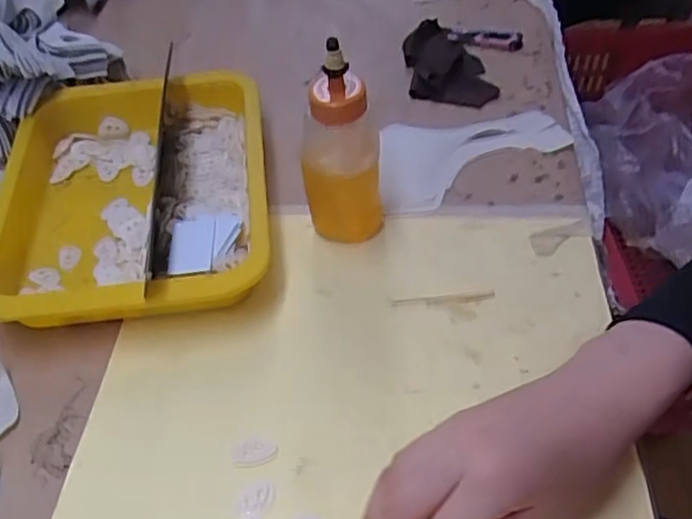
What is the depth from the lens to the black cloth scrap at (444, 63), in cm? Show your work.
Opposite edges: (409, 88), (499, 89)
Actual size across the view ≈ 8.2 cm
Size in the image = sqrt((499 - 409)^2 + (89 - 88)^2) = 90 px
Focal length ≈ 650 px
Depth = focal length * actual size / size in the image = 650 * 8.2 / 90 = 59.2 cm
